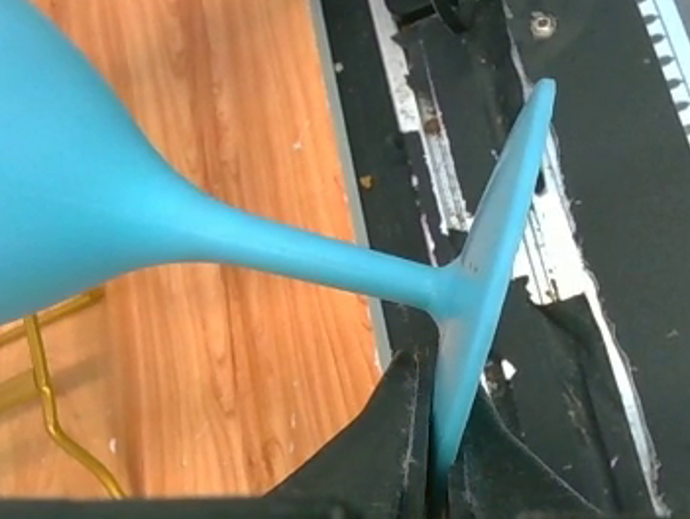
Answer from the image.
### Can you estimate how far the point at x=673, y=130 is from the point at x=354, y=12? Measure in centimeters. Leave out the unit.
16.7

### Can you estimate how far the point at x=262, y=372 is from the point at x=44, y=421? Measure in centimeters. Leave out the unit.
12.0

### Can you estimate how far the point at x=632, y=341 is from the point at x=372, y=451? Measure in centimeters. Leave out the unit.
21.5

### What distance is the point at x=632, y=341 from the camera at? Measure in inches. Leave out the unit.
11.1

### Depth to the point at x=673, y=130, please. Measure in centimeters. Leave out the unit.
29.4

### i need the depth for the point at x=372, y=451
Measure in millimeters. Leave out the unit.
95

